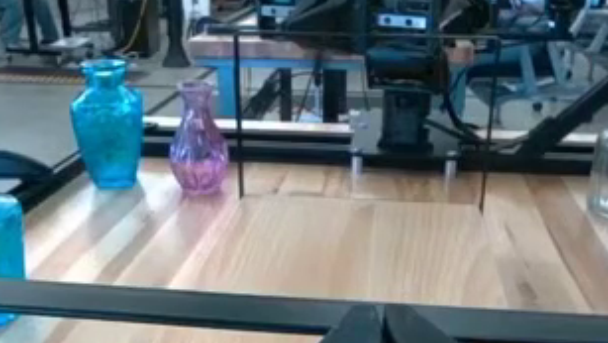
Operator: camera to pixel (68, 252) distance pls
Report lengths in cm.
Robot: That's 55.2 centimetres.
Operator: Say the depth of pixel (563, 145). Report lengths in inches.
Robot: I'd say 29.3 inches.
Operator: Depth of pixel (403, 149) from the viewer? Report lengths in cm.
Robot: Maybe 74.5 centimetres.
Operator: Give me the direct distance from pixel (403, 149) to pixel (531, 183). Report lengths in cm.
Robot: My estimate is 14.9 centimetres.
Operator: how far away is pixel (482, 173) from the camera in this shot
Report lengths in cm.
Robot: Close to 73.4 centimetres.
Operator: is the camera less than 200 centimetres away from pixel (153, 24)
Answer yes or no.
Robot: no
